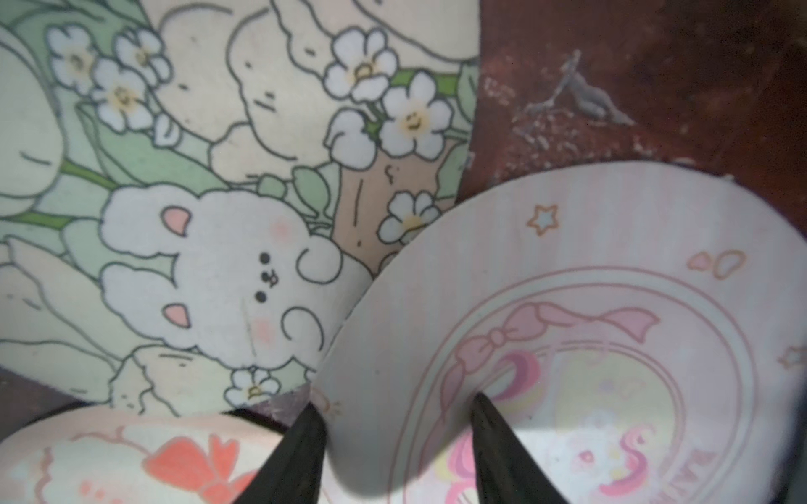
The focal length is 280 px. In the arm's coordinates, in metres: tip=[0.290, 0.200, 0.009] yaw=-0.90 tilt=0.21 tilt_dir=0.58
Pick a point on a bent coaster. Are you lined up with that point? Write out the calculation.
Bent coaster: pixel (603, 295)
Where the gripper would land: (397, 409)
Offset right in the image ≈ 0.061 m
Offset up in the image ≈ 0.040 m
Image right, in the arm's axes = (cos(yaw), sin(yaw)) = (cos(-0.90), sin(-0.90)) = (0.622, -0.783)
Image up, in the arm's axes = (-sin(yaw), cos(yaw)) = (0.783, 0.622)
Move = offset right · image right + offset up · image up = 0.061 · (0.622, -0.783) + 0.040 · (0.783, 0.622) = (0.069, -0.023) m
Target = tip + move = (0.290, 0.200) + (0.069, -0.023) = (0.359, 0.177) m
Length of the move = √(0.069² + (-0.023)²) = 0.073 m
Lined up (within 0.02 m)? 0.073 ≥ 0.02, so no
